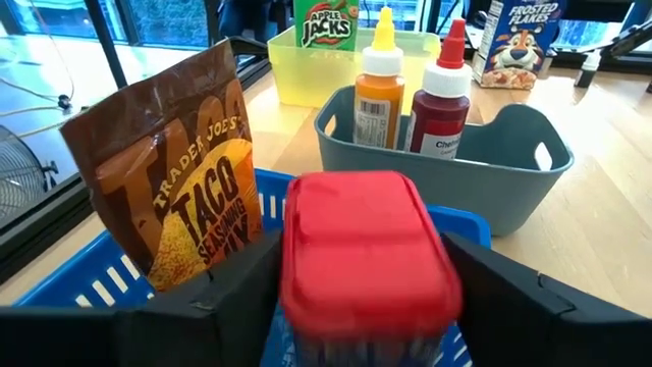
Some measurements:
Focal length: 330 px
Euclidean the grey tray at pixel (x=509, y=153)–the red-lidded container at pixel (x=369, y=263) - 22.3 centimetres.
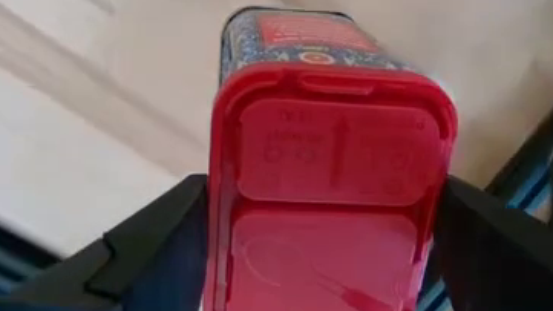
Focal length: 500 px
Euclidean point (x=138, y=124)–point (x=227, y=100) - 16.5 centimetres.
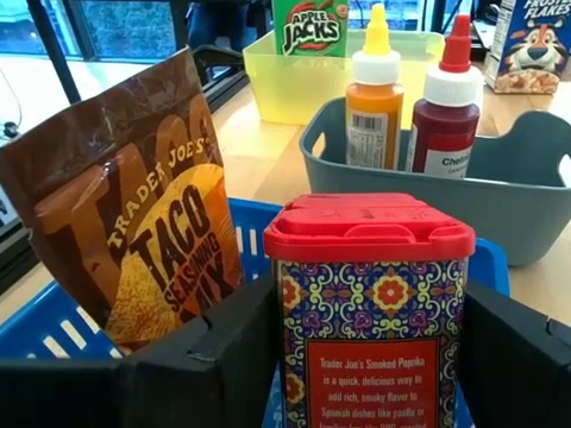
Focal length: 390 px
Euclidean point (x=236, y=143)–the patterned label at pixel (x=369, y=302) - 29.9 centimetres.
